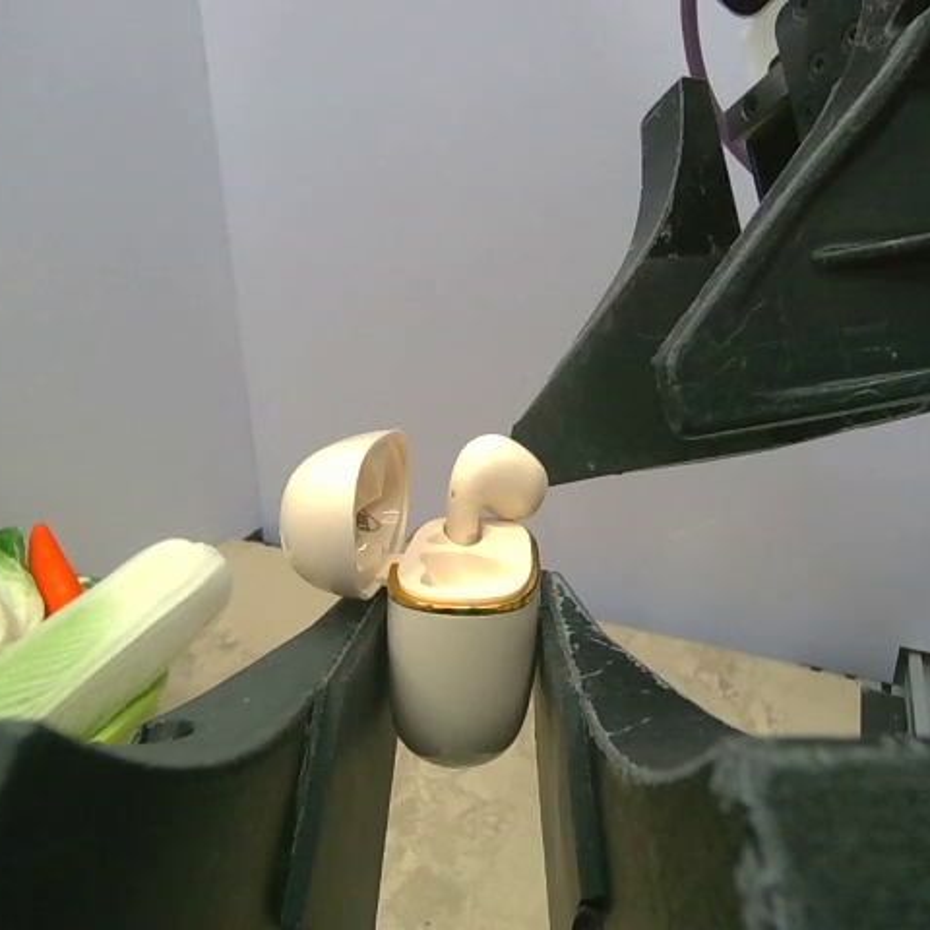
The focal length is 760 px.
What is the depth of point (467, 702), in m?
0.106
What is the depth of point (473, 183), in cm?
70.1
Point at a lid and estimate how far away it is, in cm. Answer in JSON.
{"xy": [345, 498], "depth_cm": 10.3}
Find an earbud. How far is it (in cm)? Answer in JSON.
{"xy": [500, 479], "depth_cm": 13.6}
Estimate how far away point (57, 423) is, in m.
0.686
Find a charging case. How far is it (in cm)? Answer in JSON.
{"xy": [462, 601], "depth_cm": 10.3}
